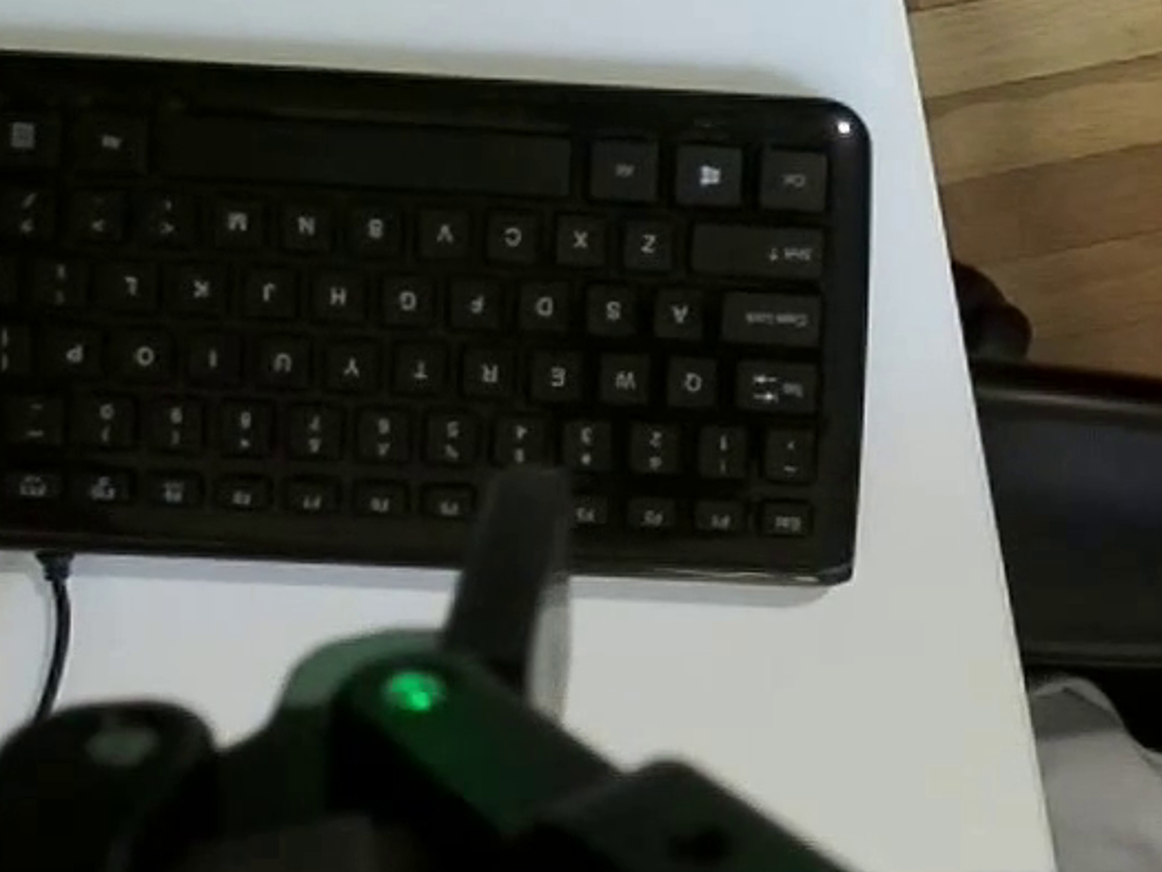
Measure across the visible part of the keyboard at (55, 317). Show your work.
Actual size ≈ 13.7 cm
Edges: (46, 545), (66, 57)
Size in the image = √((66 − 46)² + (545 − 57)²) = 488 px
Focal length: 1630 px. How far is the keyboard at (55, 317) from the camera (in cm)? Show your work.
Depth = focal length × actual size / size in the image = 1630 × 13.7 / 488 = 45.8 cm
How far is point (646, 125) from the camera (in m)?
0.459
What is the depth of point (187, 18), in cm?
46.2
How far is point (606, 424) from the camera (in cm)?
45.6
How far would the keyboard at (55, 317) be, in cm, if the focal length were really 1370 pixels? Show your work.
Depth = focal length × actual size / size in the image = 1370 × 13.7 / 488 = 38.5 cm
